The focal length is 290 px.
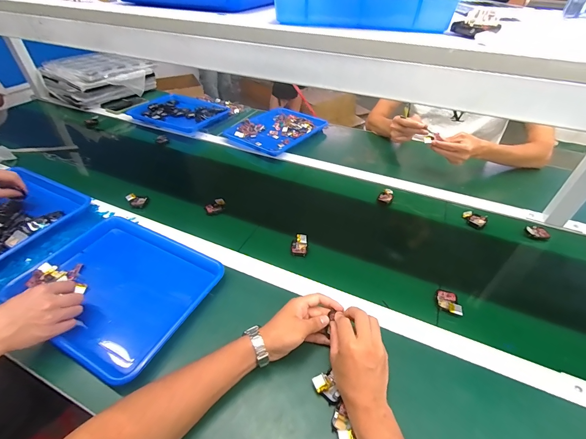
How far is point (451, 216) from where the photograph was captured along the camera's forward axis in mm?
723

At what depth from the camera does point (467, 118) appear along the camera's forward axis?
974mm

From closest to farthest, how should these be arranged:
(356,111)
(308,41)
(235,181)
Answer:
(308,41) < (235,181) < (356,111)

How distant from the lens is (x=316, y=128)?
40.94 inches

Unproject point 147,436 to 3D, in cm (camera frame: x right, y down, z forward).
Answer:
(-16.8, 25.1, 34.0)

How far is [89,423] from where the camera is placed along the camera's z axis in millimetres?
338

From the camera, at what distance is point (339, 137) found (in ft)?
3.369

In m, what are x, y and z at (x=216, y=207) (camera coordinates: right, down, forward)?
(-0.189, -0.030, 0.725)

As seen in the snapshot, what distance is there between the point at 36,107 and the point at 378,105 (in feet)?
4.687

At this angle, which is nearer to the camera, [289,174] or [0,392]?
[0,392]

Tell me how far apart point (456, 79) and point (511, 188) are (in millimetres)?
763

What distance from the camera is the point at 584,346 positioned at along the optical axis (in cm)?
45.2

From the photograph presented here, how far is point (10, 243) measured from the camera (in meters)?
0.612

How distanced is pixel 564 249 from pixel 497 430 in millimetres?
525

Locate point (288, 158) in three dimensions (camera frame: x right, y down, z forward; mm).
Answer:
(-13, -188, 902)

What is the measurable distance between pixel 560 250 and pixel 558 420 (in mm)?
465

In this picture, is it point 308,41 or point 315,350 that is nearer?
point 308,41

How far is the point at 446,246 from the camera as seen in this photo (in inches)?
45.37

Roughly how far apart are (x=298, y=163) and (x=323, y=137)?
0.677 feet

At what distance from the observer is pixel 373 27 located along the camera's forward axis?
1.089ft

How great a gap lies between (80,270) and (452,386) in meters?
0.683

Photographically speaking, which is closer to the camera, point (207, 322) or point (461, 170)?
point (207, 322)

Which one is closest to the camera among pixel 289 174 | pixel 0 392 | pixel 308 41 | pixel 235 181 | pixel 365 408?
pixel 308 41
